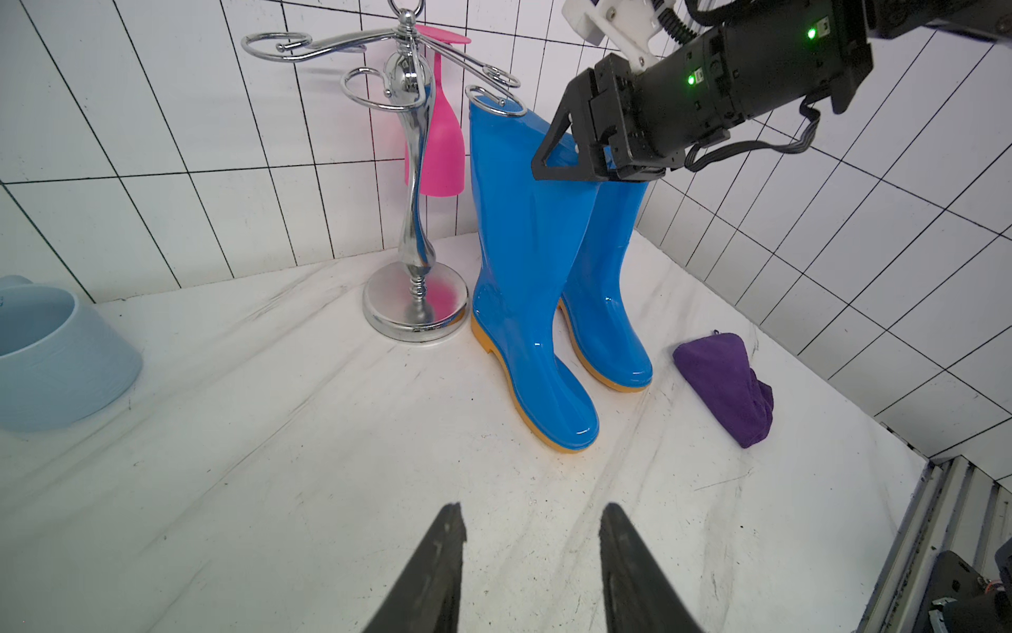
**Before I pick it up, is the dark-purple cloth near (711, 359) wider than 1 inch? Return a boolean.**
true

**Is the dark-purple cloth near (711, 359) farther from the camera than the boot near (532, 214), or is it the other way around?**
the dark-purple cloth

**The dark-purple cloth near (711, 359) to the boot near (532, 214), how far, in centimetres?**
about 34.3 centimetres

